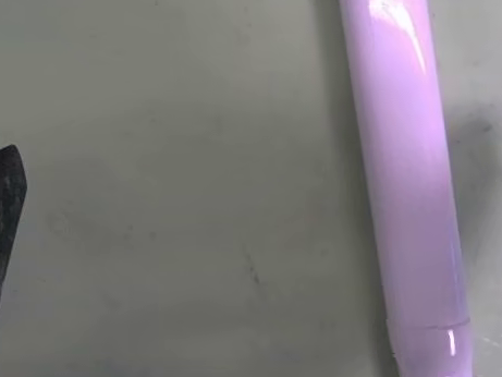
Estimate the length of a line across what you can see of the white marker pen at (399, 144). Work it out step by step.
Physical span ≈ 1.6 cm
Opposite edges: (362, 150), (446, 138)
Apparent span = √((446 - 362)² + (150 - 138)²) = 85 px
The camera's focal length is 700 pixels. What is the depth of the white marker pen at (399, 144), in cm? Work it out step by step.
Distance from the camera = focal length · physical span / apparent span = 700 · 1.6 / 85 = 13.2 cm
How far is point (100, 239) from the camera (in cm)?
15.0
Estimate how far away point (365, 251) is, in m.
0.149
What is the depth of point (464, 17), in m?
0.143
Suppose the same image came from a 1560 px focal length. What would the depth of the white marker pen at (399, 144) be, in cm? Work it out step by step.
Distance from the camera = focal length · physical span / apparent span = 1560 · 1.6 / 85 = 29.4 cm
